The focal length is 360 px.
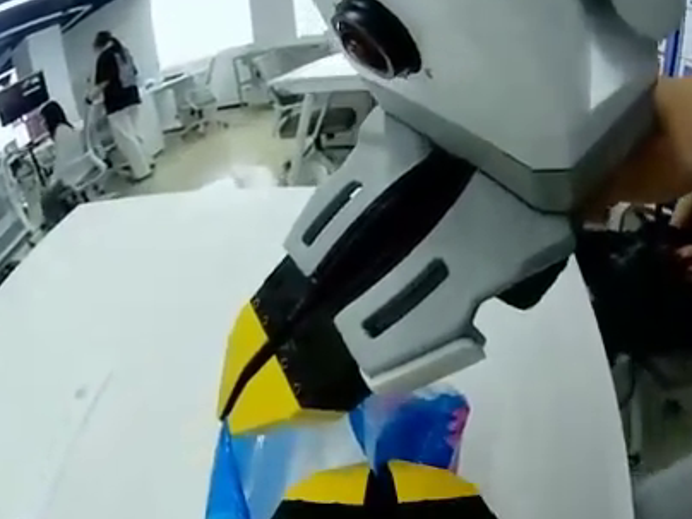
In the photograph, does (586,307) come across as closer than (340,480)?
No

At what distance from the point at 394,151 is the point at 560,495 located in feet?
0.954

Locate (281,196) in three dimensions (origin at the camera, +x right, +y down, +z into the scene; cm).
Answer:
(-11.7, -11.6, 64.7)

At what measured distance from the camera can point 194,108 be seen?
3.954 m

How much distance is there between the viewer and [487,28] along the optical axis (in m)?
0.050

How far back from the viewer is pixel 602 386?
0.283m

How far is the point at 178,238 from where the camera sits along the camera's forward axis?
58.1cm

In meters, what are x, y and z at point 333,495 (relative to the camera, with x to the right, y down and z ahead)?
(-0.005, 0.059, 0.077)

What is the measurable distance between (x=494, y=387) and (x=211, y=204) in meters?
0.582

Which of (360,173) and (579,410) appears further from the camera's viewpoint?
(579,410)

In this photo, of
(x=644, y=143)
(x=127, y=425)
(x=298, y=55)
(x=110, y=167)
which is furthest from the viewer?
(x=298, y=55)

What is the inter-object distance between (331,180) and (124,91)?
143.16 inches

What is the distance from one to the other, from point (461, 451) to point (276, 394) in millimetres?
231

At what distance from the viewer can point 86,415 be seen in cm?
31.7

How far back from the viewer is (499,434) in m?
0.268

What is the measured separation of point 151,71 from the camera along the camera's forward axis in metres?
4.425

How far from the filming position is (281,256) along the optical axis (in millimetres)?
501
